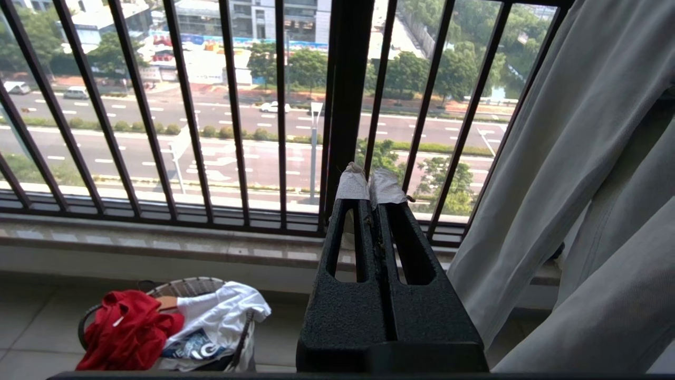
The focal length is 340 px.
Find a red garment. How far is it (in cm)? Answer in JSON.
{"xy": [126, 330], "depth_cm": 76.6}
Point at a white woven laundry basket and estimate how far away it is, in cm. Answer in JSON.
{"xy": [182, 288], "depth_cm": 98.8}
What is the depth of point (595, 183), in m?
0.41
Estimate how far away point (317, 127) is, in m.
1.00
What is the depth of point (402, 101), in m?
0.93
